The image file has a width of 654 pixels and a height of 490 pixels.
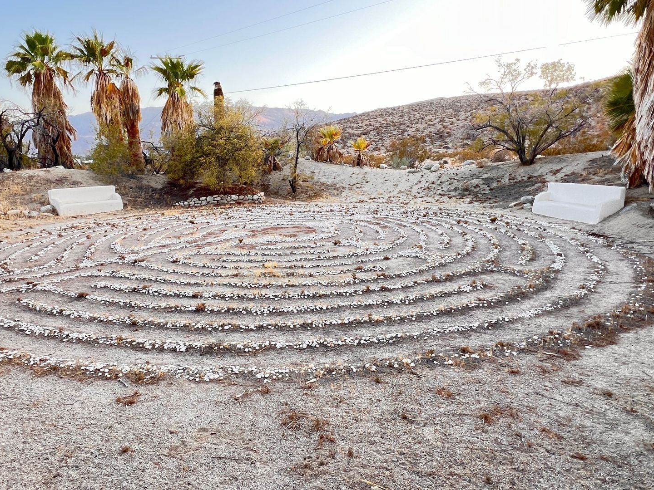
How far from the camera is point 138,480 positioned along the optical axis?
282 cm

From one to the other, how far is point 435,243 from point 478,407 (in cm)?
710

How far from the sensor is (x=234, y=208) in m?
17.7

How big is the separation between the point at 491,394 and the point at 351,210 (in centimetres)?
1332

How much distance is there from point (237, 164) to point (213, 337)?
1544 cm

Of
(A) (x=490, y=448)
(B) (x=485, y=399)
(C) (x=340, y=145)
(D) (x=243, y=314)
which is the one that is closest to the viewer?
(A) (x=490, y=448)

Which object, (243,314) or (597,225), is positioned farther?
(597,225)

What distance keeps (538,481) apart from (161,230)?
1165 cm

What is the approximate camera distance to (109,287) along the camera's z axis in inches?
276

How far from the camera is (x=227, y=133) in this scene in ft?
63.4

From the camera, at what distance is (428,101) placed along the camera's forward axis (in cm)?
6486

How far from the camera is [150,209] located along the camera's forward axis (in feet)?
58.0

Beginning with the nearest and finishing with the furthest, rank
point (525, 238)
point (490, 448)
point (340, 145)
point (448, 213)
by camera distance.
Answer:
1. point (490, 448)
2. point (525, 238)
3. point (448, 213)
4. point (340, 145)

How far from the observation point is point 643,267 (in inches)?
330

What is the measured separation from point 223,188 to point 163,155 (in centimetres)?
460

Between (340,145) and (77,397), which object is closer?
(77,397)

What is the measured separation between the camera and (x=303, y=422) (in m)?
3.54

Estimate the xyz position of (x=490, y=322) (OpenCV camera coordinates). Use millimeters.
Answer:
(2264, 1082, 5789)

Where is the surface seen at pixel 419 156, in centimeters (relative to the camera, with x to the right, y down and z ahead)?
(724, -702, 3234)

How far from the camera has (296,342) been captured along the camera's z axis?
5133mm

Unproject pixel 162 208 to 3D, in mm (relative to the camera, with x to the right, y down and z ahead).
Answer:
(-7905, -1774, 18380)

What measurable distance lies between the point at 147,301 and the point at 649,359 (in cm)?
679

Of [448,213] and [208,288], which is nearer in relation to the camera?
[208,288]
